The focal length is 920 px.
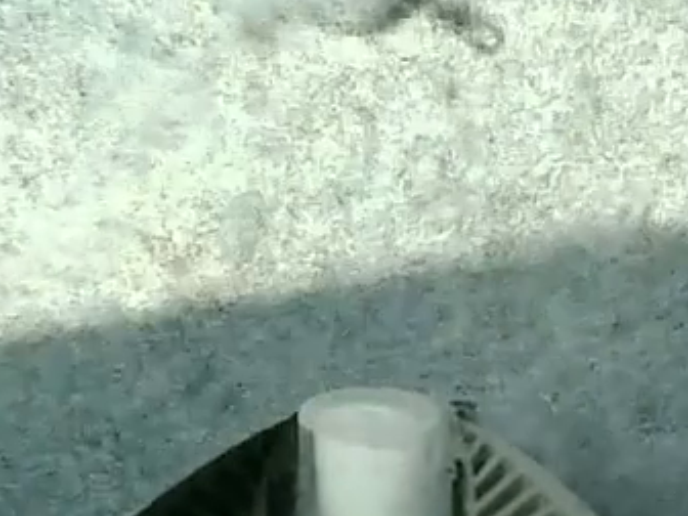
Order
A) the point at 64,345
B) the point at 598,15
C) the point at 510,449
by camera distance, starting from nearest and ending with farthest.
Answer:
the point at 510,449, the point at 598,15, the point at 64,345

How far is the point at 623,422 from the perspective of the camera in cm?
16.4

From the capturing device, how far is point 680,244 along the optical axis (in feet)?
0.513

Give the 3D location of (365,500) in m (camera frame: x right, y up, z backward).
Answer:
(0.003, -0.032, -0.120)

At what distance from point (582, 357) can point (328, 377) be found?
0.047m

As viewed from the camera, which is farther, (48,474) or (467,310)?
(48,474)

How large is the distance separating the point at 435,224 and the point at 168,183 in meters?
0.049

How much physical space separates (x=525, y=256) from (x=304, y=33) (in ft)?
0.177

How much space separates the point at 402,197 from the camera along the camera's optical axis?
0.163 metres

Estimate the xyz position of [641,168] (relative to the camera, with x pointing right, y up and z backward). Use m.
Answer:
(0.050, 0.015, -0.155)

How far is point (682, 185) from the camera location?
0.506 ft

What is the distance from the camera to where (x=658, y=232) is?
0.514 feet

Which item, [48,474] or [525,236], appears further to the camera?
[48,474]

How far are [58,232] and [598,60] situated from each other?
10.3 centimetres

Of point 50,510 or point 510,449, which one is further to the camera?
point 50,510

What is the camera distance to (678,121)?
152mm

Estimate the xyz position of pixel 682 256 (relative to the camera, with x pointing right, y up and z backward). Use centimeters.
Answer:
(5.7, 0.0, -15.7)

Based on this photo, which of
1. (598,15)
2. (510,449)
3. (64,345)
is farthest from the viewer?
(64,345)

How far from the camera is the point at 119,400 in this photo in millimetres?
182

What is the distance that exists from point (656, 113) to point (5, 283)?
12.4cm

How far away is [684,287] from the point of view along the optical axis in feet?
0.517

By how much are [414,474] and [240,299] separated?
2.49 inches

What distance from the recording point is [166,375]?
17.9cm
